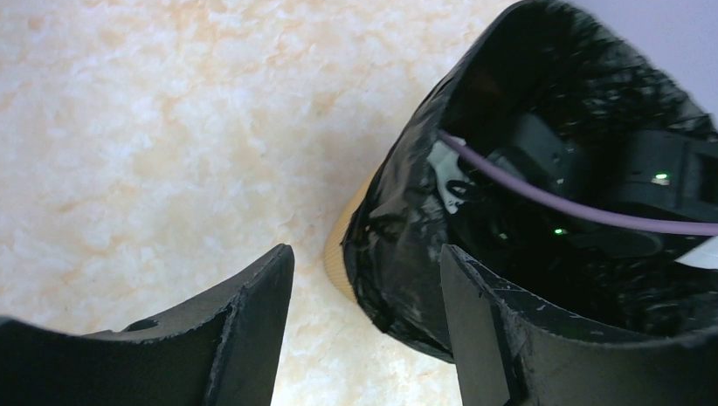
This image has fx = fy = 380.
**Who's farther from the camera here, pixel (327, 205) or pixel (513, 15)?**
pixel (327, 205)

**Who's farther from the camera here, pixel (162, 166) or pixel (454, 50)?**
pixel (454, 50)

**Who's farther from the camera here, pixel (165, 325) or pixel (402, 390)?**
pixel (402, 390)

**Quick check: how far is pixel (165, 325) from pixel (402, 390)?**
45.5 cm

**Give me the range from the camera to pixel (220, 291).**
9.8 cm

